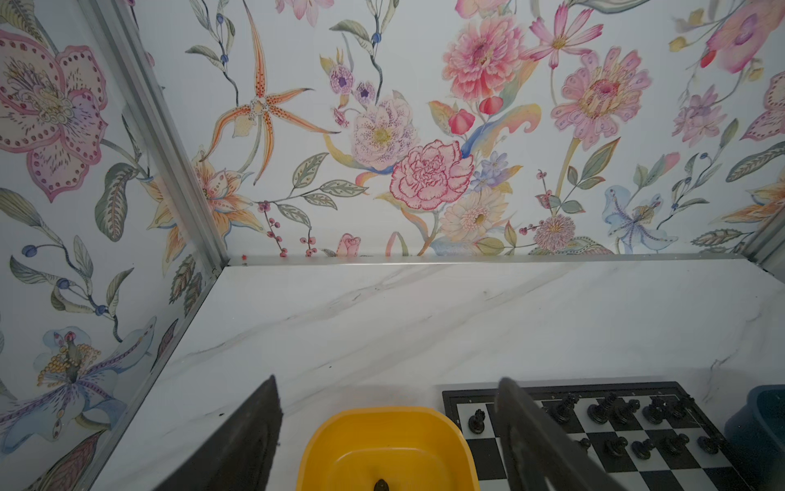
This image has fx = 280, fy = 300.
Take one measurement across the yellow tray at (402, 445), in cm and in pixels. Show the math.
Real size ≈ 15.6 cm
Edge pixels: (306, 449), (469, 449)
Size in pixels = 469 − 306 = 163 px
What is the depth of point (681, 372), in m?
0.398
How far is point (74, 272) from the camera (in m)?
0.331
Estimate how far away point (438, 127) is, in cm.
47.8
